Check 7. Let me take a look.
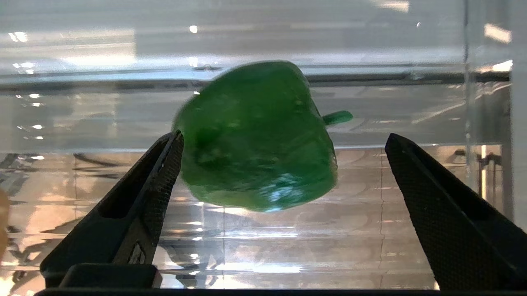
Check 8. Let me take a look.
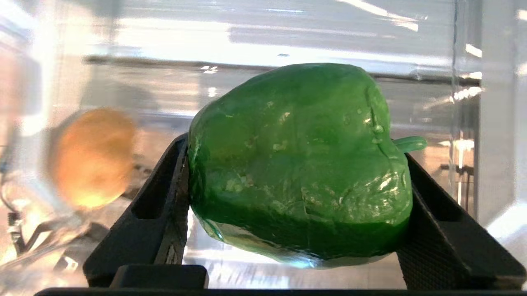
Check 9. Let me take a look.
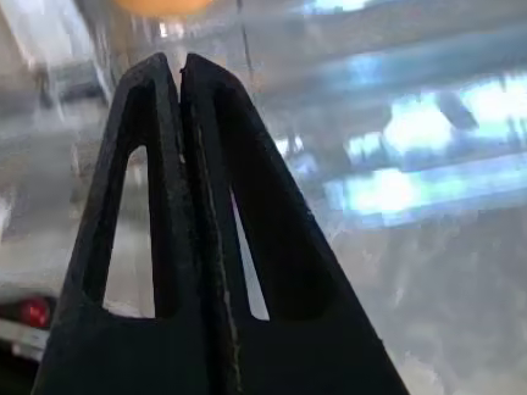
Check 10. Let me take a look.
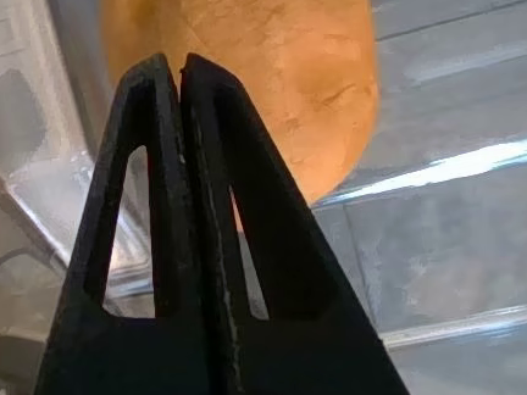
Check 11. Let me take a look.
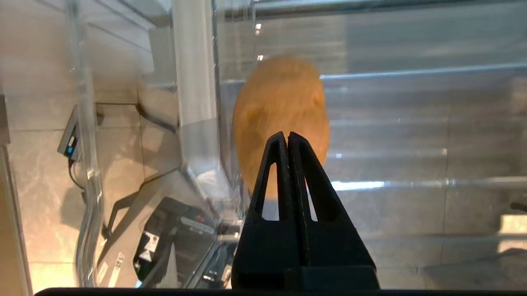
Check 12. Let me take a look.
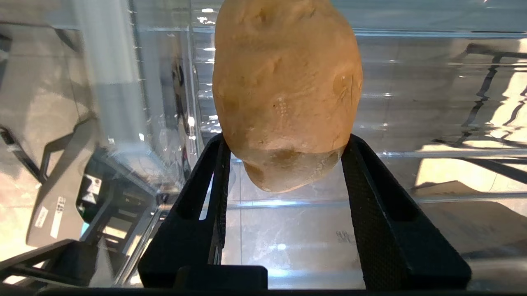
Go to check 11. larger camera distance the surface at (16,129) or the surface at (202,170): The surface at (16,129)
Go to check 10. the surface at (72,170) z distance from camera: 18 cm
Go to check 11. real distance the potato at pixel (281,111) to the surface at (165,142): 110 cm
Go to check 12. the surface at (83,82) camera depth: 102 cm
